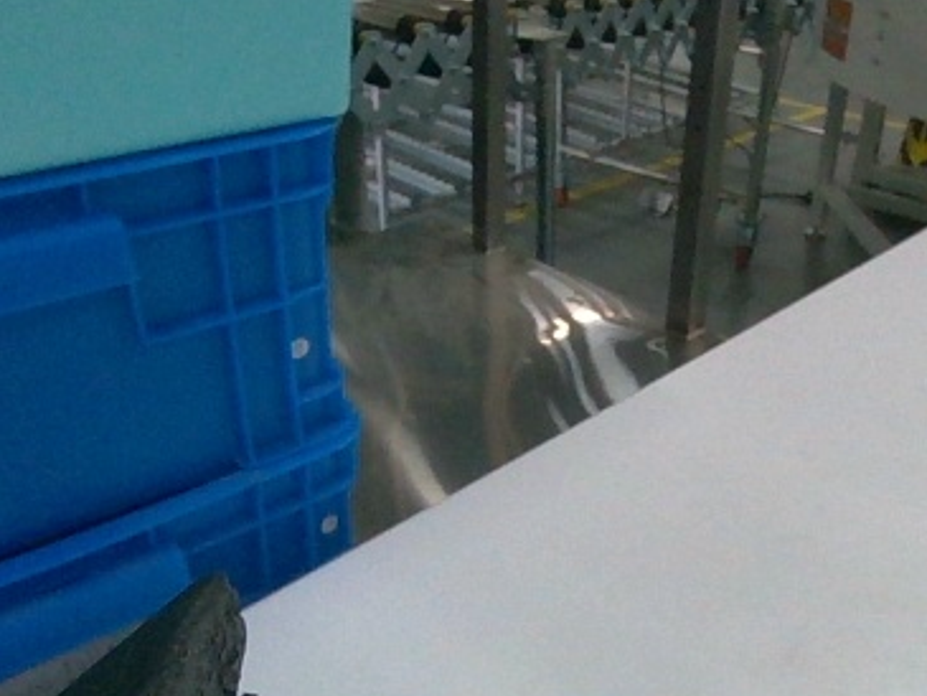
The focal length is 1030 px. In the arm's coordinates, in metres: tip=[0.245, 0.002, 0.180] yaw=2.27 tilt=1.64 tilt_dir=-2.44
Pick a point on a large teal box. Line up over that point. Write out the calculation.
Large teal box: at (31, 19)
Going straight down, the gripper lands: below the picture
Offset right in the picture ≈ -0.197 m
Offset up in the picture ≈ 0.292 m
Picture right, in the arm's axes = (cos(yaw), sin(yaw)) = (cos(2.27), sin(2.27)) = (-0.644, 0.765)
Picture up, in the arm's axes = (-sin(yaw), cos(yaw)) = (-0.765, -0.644)
Move = offset right · picture right + offset up · picture up = -0.197 · (-0.644, 0.765) + 0.292 · (-0.765, -0.644) = (-0.097, -0.339) m
Goal = tip + move = (0.245, 0.002) + (-0.097, -0.339) = (0.148, -0.337) m
Length of the move = √((-0.097)² + (-0.339)²) = 0.353 m
Lined up to begin with (within 0.02 m)? 0.353 ≥ 0.02, so no
